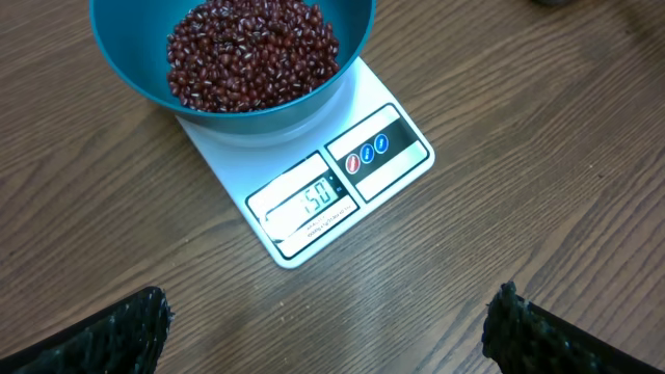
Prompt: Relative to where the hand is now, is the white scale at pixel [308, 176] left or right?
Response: left

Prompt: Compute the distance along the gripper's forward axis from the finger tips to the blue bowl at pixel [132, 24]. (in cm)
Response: 17.1 centimeters

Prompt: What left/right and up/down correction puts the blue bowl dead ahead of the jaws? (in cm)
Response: left 13.1 centimeters, up 7.2 centimeters

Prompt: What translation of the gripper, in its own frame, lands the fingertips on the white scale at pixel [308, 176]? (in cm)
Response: left 1.9 centimeters, down 3.2 centimeters, forward 16.3 centimeters

